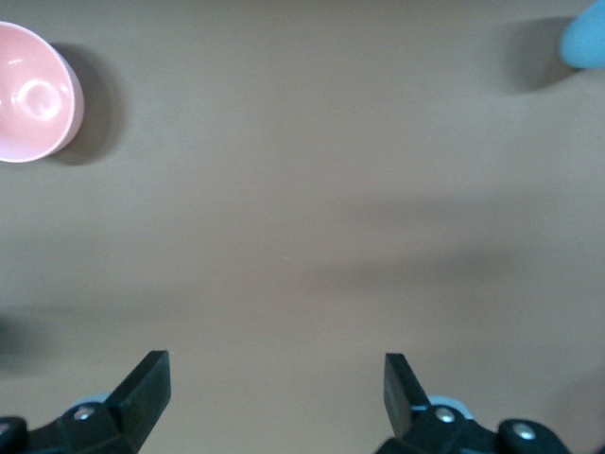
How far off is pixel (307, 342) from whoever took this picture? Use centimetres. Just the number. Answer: 48.8
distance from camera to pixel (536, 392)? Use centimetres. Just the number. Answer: 51.1
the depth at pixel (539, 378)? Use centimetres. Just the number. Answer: 50.6
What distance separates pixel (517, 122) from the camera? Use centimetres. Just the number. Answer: 43.4
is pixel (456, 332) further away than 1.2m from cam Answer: No.
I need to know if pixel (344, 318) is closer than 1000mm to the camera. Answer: Yes.
